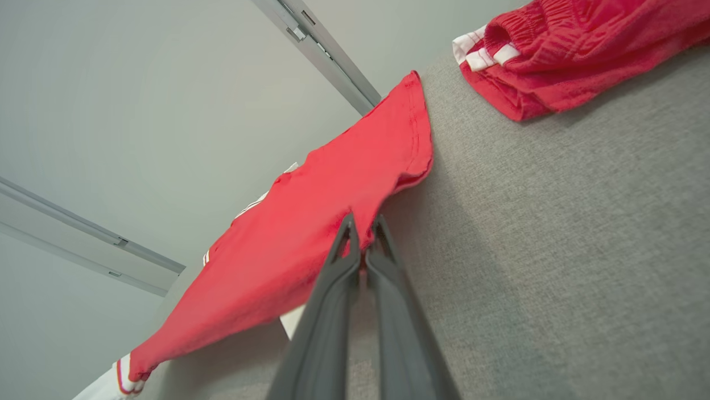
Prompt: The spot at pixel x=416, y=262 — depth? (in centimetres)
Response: The camera is 17.4 cm from the spot at pixel x=416, y=262.

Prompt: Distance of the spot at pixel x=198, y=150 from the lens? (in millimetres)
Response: Looks like 755 mm.

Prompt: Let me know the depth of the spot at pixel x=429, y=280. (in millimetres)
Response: It's about 162 mm away.

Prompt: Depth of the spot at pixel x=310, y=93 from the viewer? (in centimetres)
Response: Estimated at 66.6 cm.

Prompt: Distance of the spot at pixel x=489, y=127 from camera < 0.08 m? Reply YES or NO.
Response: NO.

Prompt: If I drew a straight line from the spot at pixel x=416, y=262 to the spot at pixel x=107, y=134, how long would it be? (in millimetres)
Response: They're about 903 mm apart.

